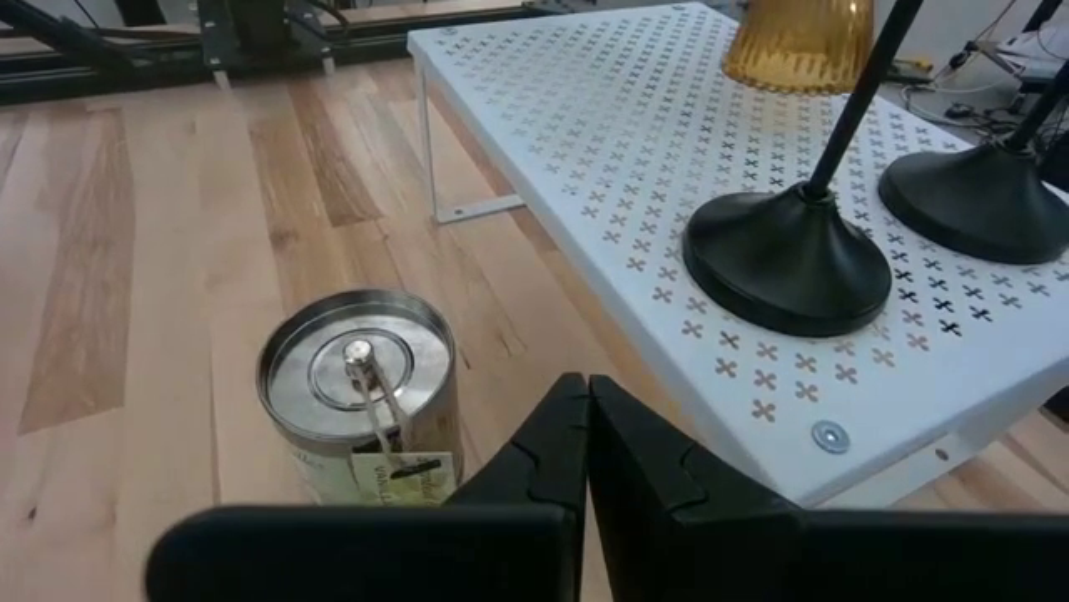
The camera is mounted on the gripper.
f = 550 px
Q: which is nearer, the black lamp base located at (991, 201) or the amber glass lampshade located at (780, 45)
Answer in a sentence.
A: The closer one is the black lamp base.
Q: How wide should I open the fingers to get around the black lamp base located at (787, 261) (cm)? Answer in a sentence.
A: It measures about 4.3 cm.
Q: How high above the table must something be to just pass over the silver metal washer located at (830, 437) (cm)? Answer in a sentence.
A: Its top is 13.7 cm up.
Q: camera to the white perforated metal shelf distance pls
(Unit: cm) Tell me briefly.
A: Somewhere near 25.4 cm.
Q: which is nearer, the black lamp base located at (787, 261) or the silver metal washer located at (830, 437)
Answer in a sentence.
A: The silver metal washer is nearer the lens.
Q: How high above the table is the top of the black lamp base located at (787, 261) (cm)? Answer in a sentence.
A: Its top is 16.2 cm up.
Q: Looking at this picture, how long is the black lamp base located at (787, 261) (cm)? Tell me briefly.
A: Looks like 6.5 cm.
